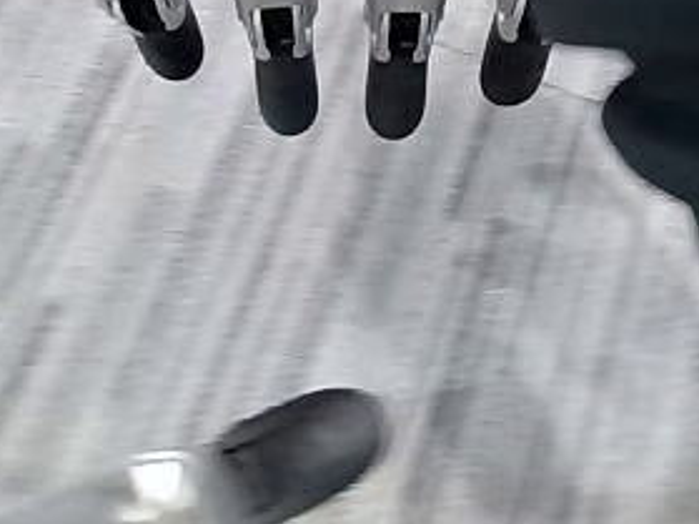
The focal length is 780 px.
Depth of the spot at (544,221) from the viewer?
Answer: 20.4 in.
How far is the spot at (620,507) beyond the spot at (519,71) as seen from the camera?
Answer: 12.5 in.
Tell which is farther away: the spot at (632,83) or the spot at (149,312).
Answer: The spot at (149,312).
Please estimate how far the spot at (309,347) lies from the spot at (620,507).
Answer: 8.5 in.
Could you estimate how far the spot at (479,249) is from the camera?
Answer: 20.1 in.
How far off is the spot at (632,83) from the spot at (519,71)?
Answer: 4.2 in.
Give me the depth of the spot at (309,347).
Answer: 19.2 in.
